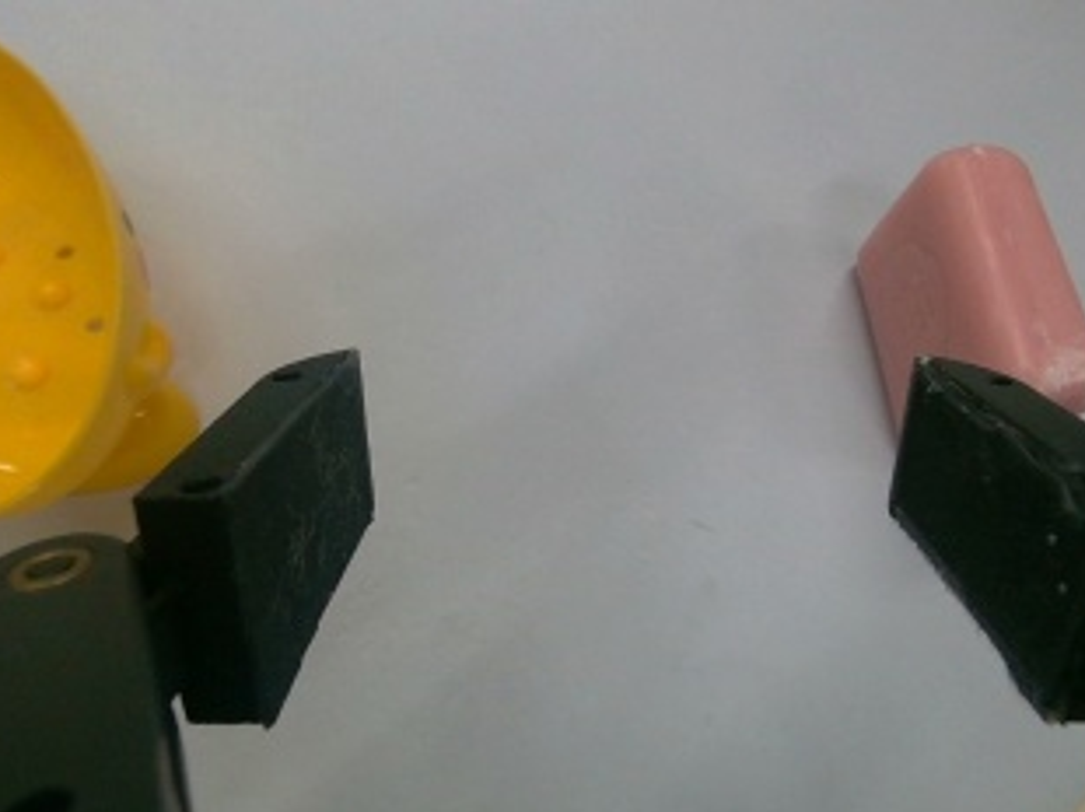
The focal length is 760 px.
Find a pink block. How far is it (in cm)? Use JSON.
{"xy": [964, 274], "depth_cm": 18.9}
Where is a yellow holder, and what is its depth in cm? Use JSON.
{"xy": [15, 407], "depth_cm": 17.1}
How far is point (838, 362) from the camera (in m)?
0.230
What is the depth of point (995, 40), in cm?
30.0
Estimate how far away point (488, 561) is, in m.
0.193
